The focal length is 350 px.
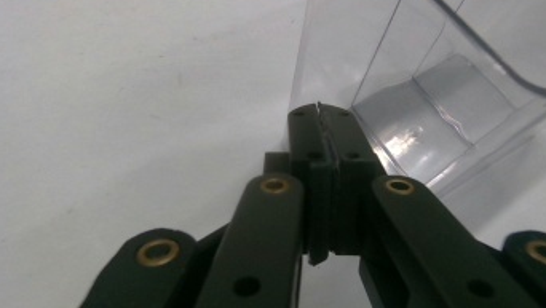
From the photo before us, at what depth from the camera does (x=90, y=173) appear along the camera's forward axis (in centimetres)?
14.5

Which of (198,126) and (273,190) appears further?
(198,126)

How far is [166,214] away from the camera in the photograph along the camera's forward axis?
0.138 metres

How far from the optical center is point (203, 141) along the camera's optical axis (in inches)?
6.10

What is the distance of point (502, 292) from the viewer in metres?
0.051

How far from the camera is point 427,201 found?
7.4cm

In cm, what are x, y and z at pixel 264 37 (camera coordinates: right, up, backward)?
(-0.4, 6.2, -18.8)

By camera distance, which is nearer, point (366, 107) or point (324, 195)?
point (324, 195)

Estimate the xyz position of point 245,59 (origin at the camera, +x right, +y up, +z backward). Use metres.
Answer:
(-0.014, 0.048, -0.180)

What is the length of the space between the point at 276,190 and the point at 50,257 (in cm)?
9.8

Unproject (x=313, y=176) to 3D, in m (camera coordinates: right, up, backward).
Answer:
(0.010, -0.006, -0.087)

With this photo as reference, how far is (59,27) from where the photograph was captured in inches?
7.11

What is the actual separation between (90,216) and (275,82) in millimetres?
101

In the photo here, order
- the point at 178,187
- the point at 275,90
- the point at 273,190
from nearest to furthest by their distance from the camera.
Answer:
1. the point at 273,190
2. the point at 178,187
3. the point at 275,90

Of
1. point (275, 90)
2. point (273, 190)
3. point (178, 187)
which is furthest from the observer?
point (275, 90)

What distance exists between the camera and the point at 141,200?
140mm

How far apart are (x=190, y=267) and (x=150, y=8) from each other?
17.0 cm

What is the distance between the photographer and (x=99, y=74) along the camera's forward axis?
0.554 ft

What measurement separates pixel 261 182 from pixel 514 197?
0.137m

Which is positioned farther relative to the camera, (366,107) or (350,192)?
(366,107)

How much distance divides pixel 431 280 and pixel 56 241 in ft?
0.429

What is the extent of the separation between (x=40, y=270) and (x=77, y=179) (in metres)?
0.036

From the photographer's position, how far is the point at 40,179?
0.467ft
